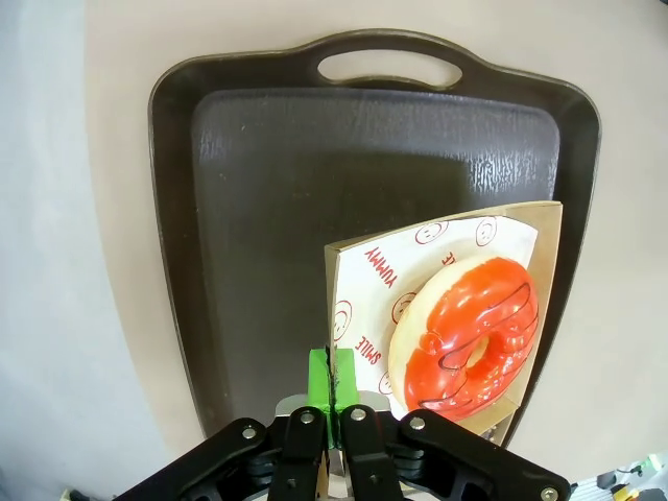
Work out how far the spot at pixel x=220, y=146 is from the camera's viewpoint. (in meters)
0.228 m.
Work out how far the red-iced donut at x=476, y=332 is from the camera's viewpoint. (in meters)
0.154 m.
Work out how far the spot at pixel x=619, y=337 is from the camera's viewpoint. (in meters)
0.291 m.
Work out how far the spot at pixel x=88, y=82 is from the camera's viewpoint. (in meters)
0.211 m.
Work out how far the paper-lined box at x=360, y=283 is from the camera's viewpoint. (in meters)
0.143 m.
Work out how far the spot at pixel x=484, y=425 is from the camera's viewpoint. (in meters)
0.196 m.
